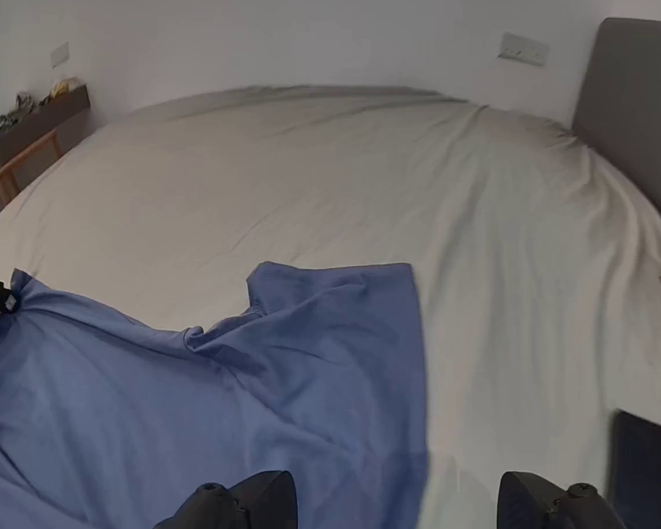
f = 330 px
| the point at (546, 472) or the point at (333, 311) in front | The point at (546, 472). |
| the point at (425, 291) or the point at (518, 112) in front | The point at (425, 291). |
| the point at (226, 403) or the point at (347, 176) in front | The point at (226, 403). |
| est. distance the point at (425, 291) to the point at (546, 472) | 8.8 inches. |
| the point at (241, 311) depth (from camera) | 13.7 inches. |
| the point at (333, 311) → the point at (226, 403) length | 5.2 inches. |
| est. distance the point at (347, 176) to the point at (518, 112) | 36.4 inches. |
